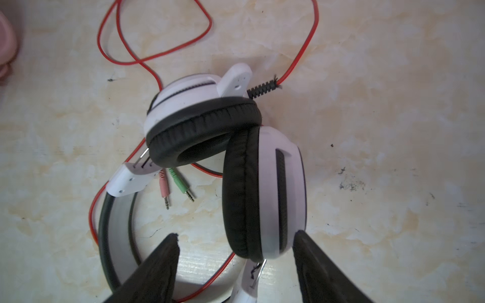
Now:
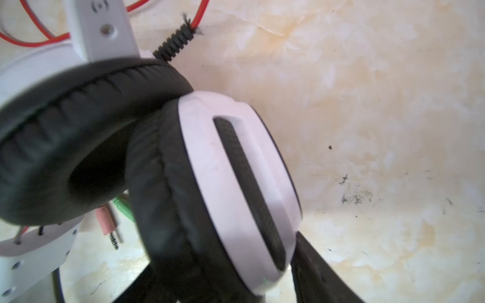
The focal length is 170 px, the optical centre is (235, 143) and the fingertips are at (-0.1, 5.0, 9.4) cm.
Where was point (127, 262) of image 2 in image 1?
[176, 217]
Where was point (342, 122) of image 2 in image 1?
[343, 127]
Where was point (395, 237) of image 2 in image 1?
[383, 220]
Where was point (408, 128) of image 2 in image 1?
[398, 134]
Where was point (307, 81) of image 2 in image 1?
[316, 95]
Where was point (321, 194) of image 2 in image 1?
[323, 180]
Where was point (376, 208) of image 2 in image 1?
[368, 195]
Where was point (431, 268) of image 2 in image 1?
[414, 248]
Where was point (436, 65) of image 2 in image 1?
[423, 85]
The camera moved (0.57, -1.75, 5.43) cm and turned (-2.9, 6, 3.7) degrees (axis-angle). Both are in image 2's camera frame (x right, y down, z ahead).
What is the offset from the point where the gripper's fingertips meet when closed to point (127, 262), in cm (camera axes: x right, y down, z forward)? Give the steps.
Same point in image 1: (176, 217)
Lens distortion: small
Corrected for the turn = (176, 217) rotated by (2.9, -6, -3.7) degrees = (162, 214)
Shift in y = 214 - 262 = -48 px
Pixels from centre = 214 - 143 = 71 px
Depth = (focal length * move down - pixels from centre * move ahead) / shift = (170 * (-1.75) - 71 * 5.43) / (-48) = (-297.5 - 385.53) / (-48) = -683.03 / (-48) = 14.2 cm
Right of the camera ≈ -8.9 cm
Down from the camera ≈ 9.3 cm
From the fingertips = (right, down, depth) - fingertips = (-8.9, 9.3, 14.2) - (-0.1, 5.0, 9.4) = (-8.8, 4.3, 4.8) cm
Between the fingers? no
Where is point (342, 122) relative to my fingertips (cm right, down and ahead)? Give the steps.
Same point in image 1: (343, 127)
Lens distortion: small
Corrected for the turn = (343, 127) rotated by (2.9, -6, -3.7) degrees = (319, 113)
Shift in x = 319 - 342 = -23 px
Pixels from centre = 319 - 235 = 84 px
Depth = (focal length * move right - pixels from centre * move ahead) / shift = (170 * 0.57 - 84 * 5.43) / (-23) = (96.9 - 456.12) / (-23) = -359.22 / (-23) = 15.6 cm
Right of the camera ≈ 9.9 cm
Down from the camera ≈ -1.8 cm
From the fingertips = (right, down, depth) - fingertips = (9.9, -1.8, 15.6) - (-0.1, 5.0, 9.4) = (10.0, -6.8, 6.2) cm
Between the fingers? no
